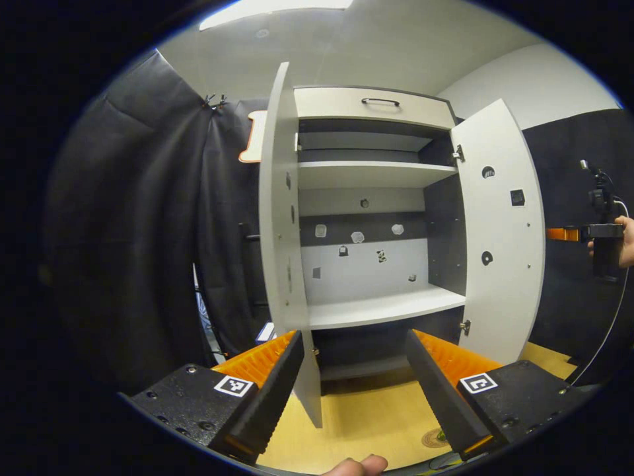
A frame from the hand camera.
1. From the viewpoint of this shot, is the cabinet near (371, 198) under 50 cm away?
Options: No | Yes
No
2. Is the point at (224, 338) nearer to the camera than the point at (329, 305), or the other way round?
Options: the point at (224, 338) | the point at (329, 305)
the point at (329, 305)
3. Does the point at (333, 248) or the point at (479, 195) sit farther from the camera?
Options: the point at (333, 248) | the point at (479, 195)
the point at (333, 248)
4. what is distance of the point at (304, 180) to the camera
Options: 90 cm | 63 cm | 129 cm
63 cm
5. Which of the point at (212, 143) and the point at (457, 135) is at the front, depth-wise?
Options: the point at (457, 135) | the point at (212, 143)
the point at (457, 135)
